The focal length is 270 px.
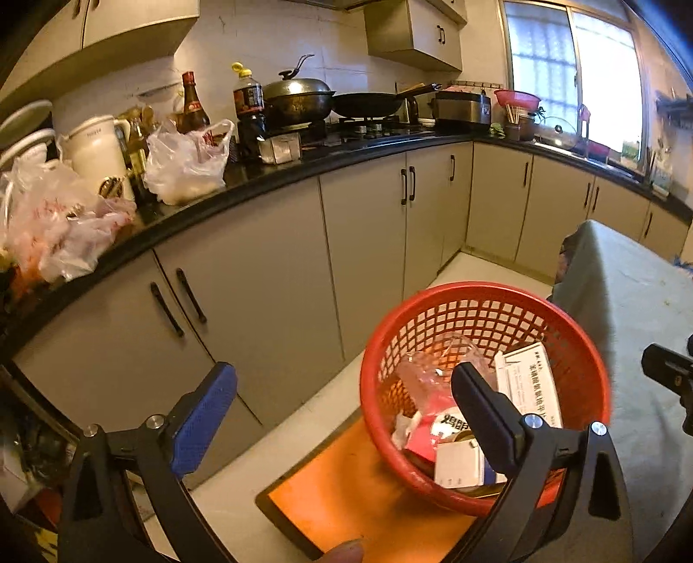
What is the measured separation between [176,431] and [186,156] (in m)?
0.486

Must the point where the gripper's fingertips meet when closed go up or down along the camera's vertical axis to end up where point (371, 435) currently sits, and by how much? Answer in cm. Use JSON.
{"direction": "down", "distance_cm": 5.3}

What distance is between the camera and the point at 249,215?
0.490m

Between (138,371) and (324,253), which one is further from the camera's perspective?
(324,253)

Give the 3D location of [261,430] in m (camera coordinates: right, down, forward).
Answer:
(-0.278, 0.478, 0.772)

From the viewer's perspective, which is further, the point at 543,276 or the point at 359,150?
the point at 543,276

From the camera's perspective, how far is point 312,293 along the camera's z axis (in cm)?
71.7

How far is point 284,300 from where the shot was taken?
0.648 meters

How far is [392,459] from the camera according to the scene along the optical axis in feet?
0.412

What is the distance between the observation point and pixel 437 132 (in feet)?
3.277

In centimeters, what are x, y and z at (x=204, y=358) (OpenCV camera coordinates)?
(-31.3, 15.7, 52.2)

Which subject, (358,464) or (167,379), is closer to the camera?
(358,464)

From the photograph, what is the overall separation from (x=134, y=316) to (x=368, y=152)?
68.2 cm

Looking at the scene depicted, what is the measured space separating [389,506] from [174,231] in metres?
0.515

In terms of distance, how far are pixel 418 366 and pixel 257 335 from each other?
18.91 inches

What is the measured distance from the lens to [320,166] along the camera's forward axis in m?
0.565

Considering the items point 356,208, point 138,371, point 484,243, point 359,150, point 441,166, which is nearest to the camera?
point 138,371

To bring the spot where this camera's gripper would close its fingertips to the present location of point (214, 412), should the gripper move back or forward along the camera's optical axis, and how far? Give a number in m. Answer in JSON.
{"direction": "back", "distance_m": 0.048}

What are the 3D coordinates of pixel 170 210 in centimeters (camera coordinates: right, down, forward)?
(-31.2, -13.9, 38.6)

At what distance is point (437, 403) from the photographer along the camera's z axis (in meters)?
0.230

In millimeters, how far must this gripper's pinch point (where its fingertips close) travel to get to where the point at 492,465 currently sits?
87

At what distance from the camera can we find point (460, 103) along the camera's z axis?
1.116m

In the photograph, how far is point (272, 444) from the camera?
31.26 inches

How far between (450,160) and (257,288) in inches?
40.63

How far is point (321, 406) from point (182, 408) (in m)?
0.937

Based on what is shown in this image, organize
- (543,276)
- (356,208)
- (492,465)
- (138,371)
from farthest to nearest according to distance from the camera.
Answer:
(543,276), (356,208), (138,371), (492,465)

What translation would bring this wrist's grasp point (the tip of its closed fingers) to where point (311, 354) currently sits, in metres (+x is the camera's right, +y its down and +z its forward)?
(-0.104, 0.174, 0.692)
